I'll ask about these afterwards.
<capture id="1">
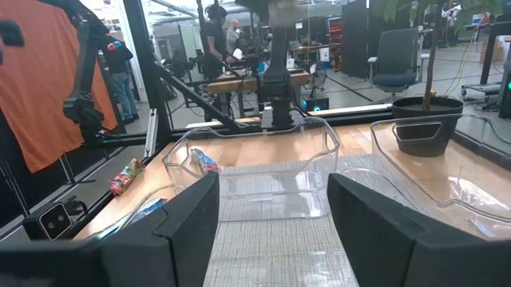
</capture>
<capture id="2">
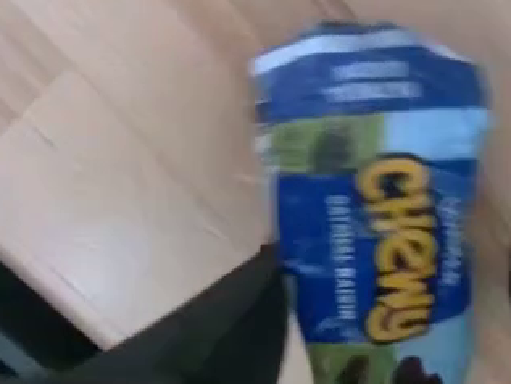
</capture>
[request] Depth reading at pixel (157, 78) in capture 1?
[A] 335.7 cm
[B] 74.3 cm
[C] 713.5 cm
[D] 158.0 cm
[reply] B
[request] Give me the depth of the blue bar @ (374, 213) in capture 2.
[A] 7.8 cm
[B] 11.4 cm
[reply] A
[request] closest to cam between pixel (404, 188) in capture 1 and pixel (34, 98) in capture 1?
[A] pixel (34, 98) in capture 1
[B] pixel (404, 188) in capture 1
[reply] B
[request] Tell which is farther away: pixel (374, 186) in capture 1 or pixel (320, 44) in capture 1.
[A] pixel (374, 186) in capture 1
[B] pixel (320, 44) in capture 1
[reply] B
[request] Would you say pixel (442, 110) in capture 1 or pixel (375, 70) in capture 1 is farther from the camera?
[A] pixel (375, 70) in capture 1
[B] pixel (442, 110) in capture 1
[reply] A
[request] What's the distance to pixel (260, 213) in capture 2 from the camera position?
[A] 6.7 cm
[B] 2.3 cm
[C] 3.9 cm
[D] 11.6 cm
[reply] D
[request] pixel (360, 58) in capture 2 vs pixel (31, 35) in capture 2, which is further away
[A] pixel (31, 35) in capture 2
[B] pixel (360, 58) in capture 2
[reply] A
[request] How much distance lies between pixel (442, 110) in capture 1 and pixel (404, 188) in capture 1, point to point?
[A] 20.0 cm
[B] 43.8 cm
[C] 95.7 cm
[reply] A
